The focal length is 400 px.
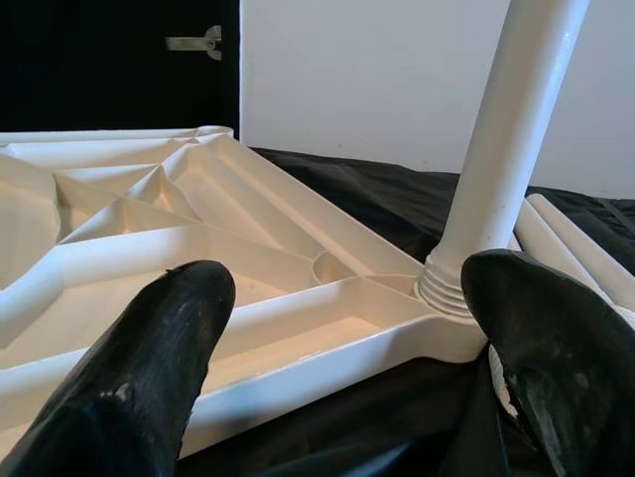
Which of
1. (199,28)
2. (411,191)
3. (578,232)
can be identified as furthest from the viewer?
(199,28)

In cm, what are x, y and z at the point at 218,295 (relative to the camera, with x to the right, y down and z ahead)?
(-2.2, 1.4, 9.0)

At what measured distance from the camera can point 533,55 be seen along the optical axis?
7.27 inches

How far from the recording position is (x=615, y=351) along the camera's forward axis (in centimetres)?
6.1

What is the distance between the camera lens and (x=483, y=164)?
209 millimetres

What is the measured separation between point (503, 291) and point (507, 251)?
0.040ft

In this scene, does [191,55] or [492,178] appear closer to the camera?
[492,178]

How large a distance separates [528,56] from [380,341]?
153 millimetres

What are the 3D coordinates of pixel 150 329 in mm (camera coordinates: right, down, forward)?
(-27, 16, 66)

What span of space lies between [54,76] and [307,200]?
2.539ft

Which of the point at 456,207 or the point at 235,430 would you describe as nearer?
the point at 235,430

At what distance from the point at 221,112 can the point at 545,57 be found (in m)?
0.655

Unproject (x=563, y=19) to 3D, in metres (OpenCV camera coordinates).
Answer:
(0.110, -0.094, 0.178)

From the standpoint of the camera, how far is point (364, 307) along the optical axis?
0.244 m

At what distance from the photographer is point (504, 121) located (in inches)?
7.80

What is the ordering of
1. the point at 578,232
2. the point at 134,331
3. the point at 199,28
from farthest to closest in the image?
the point at 199,28, the point at 578,232, the point at 134,331

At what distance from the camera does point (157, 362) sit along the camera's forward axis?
0.207 feet

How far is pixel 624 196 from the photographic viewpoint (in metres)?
0.640

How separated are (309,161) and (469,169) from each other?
370mm

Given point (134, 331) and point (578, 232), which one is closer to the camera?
point (134, 331)

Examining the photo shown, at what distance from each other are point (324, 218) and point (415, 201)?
20.4 centimetres

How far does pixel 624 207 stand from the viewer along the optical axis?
57.9 centimetres

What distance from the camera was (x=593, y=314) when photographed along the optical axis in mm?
66
